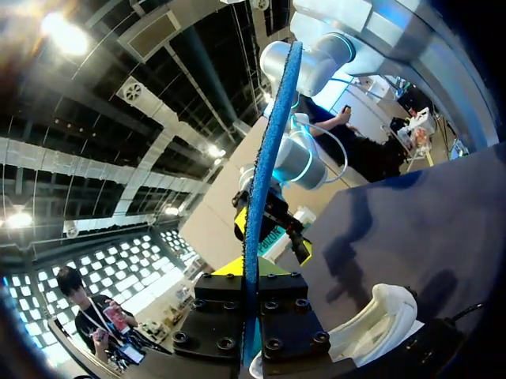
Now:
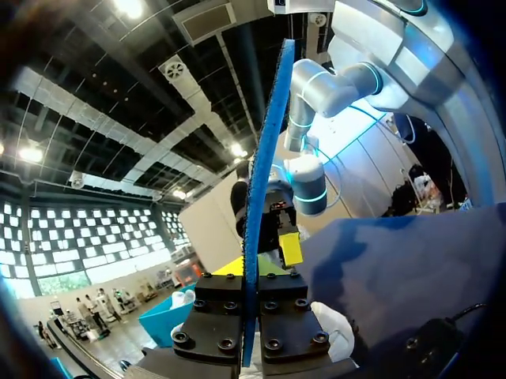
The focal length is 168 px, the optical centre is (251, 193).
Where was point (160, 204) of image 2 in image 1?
[157, 226]
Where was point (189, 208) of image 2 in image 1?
[186, 221]
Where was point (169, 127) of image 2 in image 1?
[143, 149]
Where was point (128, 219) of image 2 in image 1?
[131, 250]
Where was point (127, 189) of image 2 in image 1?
[121, 222]
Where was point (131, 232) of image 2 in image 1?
[138, 262]
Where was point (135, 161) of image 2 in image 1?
[120, 192]
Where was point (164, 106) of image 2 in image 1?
[132, 130]
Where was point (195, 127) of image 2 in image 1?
[168, 141]
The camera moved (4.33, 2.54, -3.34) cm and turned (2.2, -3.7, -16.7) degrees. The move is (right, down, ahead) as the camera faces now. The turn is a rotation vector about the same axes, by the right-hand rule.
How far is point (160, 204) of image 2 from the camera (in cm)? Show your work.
Same point in image 1: (157, 226)
Lens distortion: too large to triangulate
Estimated depth: about 829.1 cm
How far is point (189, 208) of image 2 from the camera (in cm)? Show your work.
Same point in image 1: (186, 221)
Lens distortion: small
Corrected for the turn = (186, 221) rotated by (-2.2, 3.7, 16.7) degrees = (192, 209)
Shift in x = 192 - 189 = 3 px, too small to triangulate
Estimated depth: about 270.2 cm
